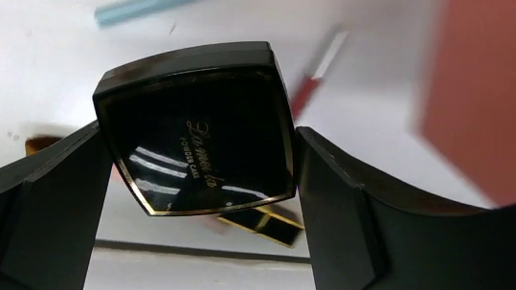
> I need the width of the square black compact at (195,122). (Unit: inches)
2.6 inches
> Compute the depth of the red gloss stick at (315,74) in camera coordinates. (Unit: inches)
11.4 inches
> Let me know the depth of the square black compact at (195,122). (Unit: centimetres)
12.8 centimetres
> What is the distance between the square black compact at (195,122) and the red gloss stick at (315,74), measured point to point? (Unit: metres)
0.184 metres
